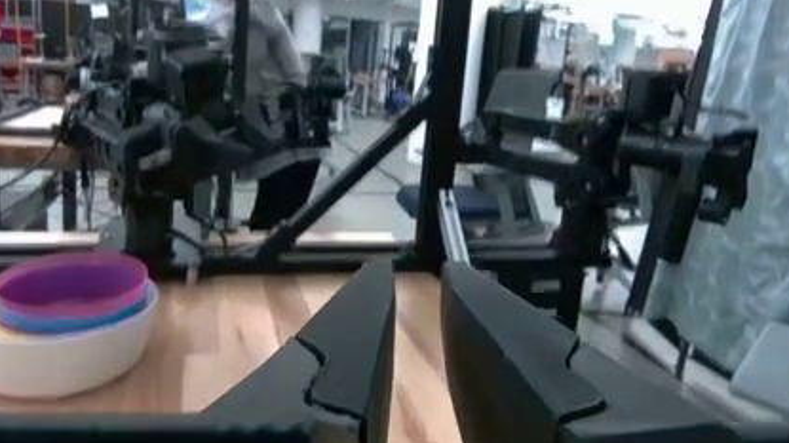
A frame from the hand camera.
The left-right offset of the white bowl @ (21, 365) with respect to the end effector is 0.261 m to the left.
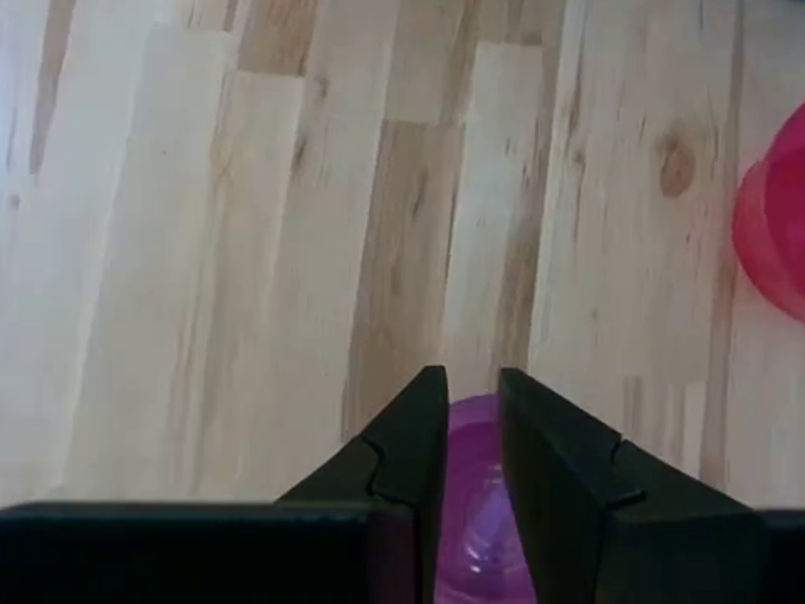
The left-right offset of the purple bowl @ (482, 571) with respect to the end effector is 0.017 m to the right.
